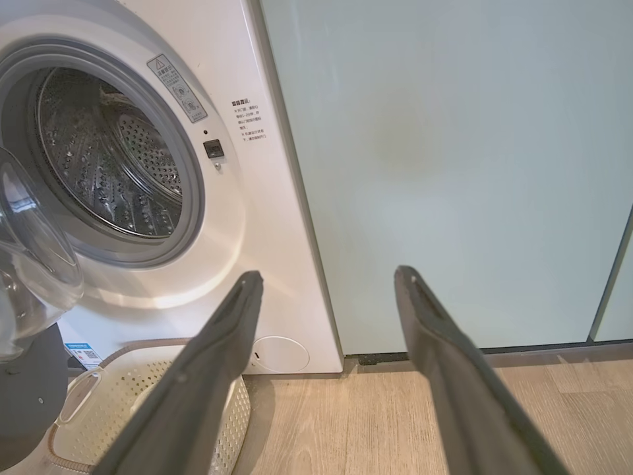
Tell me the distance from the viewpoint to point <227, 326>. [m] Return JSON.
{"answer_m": 0.079}
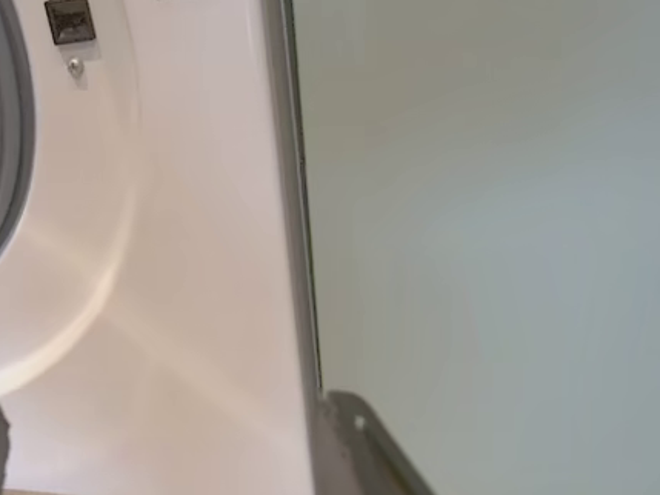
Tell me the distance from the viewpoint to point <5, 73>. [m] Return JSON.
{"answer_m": 0.369}
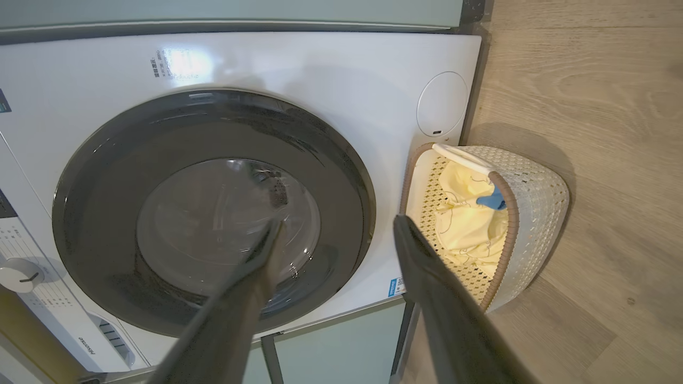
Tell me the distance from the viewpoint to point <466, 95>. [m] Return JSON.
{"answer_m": 0.471}
